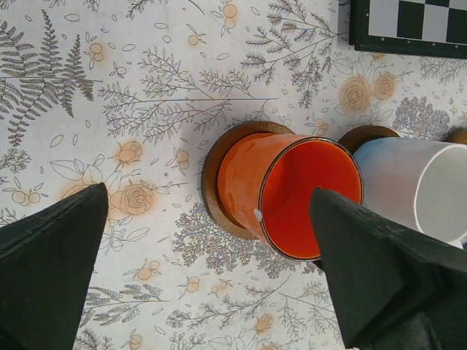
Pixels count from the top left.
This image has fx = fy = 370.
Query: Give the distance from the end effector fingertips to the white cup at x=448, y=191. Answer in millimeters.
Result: From the fingertips, the distance to the white cup at x=448, y=191 comes to 292 mm.
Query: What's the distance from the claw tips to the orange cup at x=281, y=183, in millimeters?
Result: The gap from the gripper tips to the orange cup at x=281, y=183 is around 196 mm.
